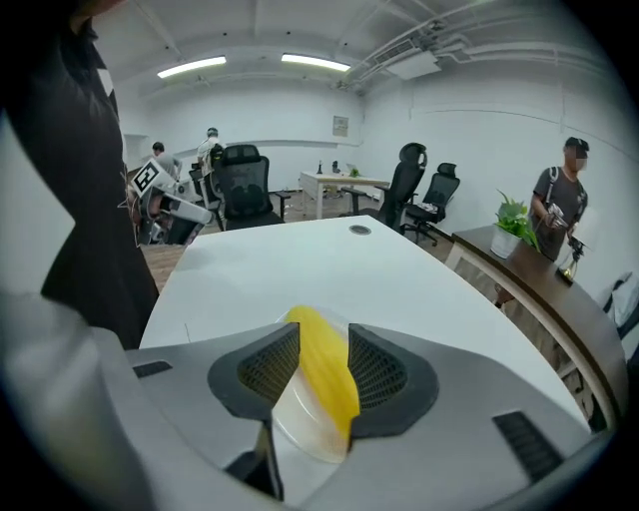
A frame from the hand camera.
**The point at x=343, y=238 is how far from the camera?**
40.4 centimetres

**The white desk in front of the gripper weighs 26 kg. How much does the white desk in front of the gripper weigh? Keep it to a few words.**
26 kg

**So how far away from us is the spot at x=324, y=375 in this picture?**
10.8 centimetres

**Tell me: the point at x=337, y=341 or the point at x=418, y=285, which is nearer the camera?**
the point at x=337, y=341

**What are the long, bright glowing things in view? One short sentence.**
They are ceiling lights.

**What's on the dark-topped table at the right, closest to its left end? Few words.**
A potted plant

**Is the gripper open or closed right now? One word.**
Open

